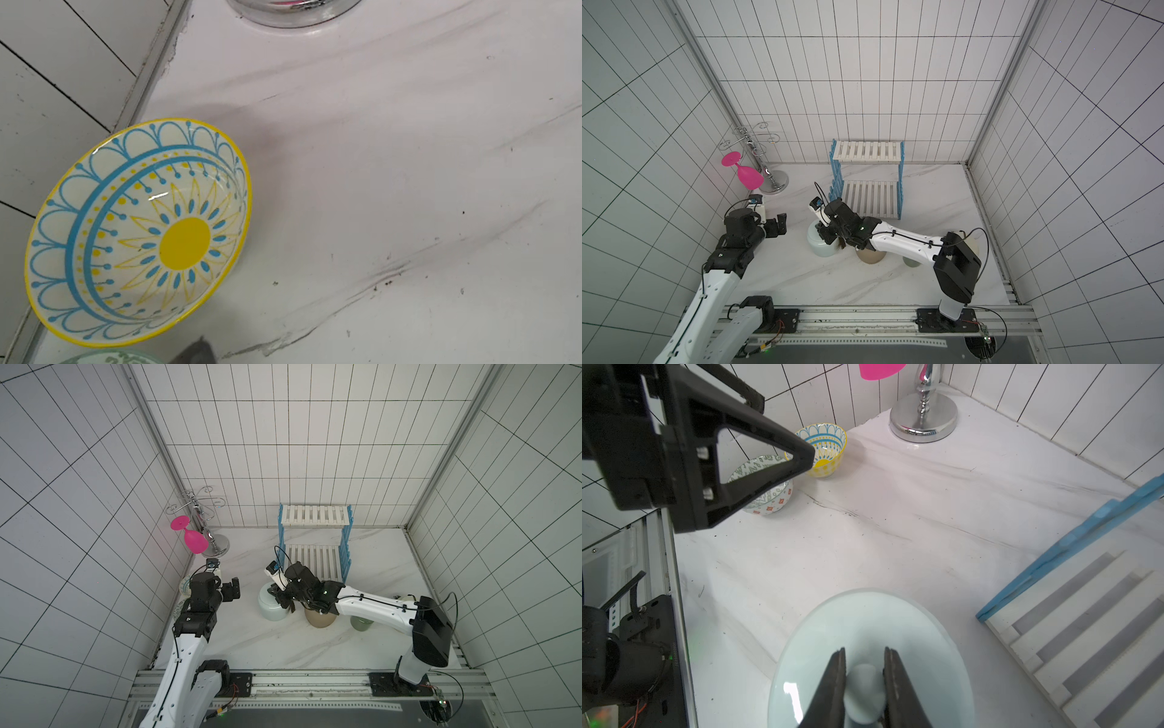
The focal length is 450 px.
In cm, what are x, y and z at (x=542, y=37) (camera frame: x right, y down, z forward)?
(19.9, -10.6, 31.7)

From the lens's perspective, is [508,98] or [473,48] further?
[473,48]

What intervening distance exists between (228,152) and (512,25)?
23.6 centimetres

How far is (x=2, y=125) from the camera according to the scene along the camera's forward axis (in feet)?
1.199

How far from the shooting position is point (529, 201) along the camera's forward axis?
0.921 feet

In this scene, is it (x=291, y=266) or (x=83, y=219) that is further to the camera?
(x=83, y=219)

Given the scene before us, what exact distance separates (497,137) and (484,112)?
0.022m

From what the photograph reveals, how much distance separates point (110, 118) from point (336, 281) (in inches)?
9.26

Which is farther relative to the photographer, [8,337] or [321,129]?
[8,337]

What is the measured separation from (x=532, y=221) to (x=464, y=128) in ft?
0.256

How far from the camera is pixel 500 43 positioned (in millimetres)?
326

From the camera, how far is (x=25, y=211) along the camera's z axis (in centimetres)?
38.9

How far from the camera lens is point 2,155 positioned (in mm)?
368

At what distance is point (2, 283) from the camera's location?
376mm

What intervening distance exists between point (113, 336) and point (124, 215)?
8.5 cm

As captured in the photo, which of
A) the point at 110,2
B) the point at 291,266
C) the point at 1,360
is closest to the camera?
the point at 291,266

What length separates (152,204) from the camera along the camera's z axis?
35.5 centimetres

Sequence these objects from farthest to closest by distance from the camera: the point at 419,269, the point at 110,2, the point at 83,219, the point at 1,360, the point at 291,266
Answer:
the point at 110,2 → the point at 1,360 → the point at 83,219 → the point at 291,266 → the point at 419,269

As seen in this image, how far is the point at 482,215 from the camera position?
0.288m

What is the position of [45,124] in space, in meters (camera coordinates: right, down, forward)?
(-0.164, -0.043, 0.390)

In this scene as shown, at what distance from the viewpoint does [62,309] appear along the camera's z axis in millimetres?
303

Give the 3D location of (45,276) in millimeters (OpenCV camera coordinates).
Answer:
(-124, 44, 312)

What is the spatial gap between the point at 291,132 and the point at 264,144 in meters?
0.020
